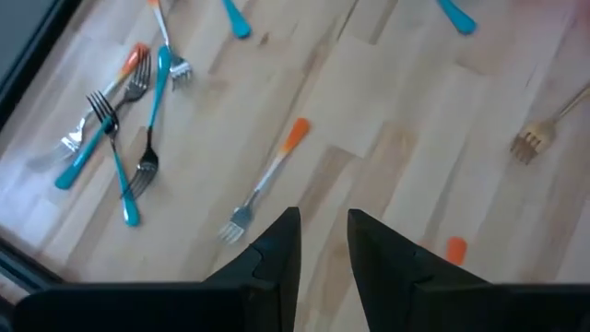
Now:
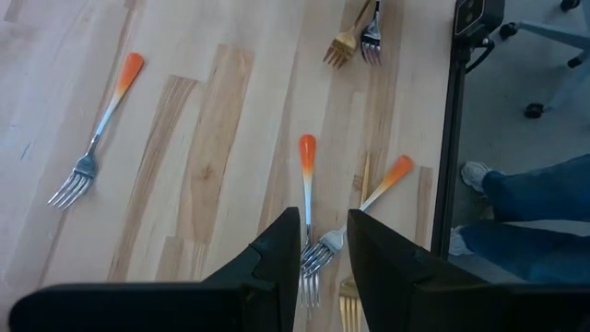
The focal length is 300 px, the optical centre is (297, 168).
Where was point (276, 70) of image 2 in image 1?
[438, 159]
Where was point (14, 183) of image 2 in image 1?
[187, 215]
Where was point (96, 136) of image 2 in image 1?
[255, 192]
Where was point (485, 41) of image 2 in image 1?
out of view
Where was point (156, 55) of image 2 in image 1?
[321, 123]
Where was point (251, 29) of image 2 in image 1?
[420, 110]
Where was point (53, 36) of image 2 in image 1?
[239, 91]
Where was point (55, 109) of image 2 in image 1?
[228, 157]
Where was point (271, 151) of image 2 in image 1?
hidden
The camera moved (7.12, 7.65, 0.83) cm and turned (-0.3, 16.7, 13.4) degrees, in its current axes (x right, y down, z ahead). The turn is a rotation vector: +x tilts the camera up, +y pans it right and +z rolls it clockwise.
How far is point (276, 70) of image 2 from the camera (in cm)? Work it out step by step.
In image 1: (438, 159)
Lens distortion: small
With the camera's turn undone = (438, 159) rotated by (0.3, -16.7, -13.4) degrees = (337, 138)
Shift in y = 138 − 70 = 68 px
Pixels from centre = 138 − 168 = -30 px
Depth = (focal length × move down − pixels from centre × move ahead) / shift = (300 × 7.65 − (-30) × 0.83) / 68 = (2295 − (-24.9)) / 68 = 2319.9 / 68 = 34.1 cm
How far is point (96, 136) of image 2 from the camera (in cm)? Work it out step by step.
In image 1: (255, 192)
Lens distortion: small
With the camera's turn undone = (255, 192) rotated by (0.3, -16.7, -13.4) degrees = (168, 213)
Shift in y = 213 − 136 = 77 px
Pixels from centre = 213 − 168 = 45 px
Depth = (focal length × move down − pixels from centre × move ahead) / shift = (300 × 7.65 − 45 × 0.83) / 77 = (2295 − 37.35) / 77 = 2257.65 / 77 = 29.3 cm
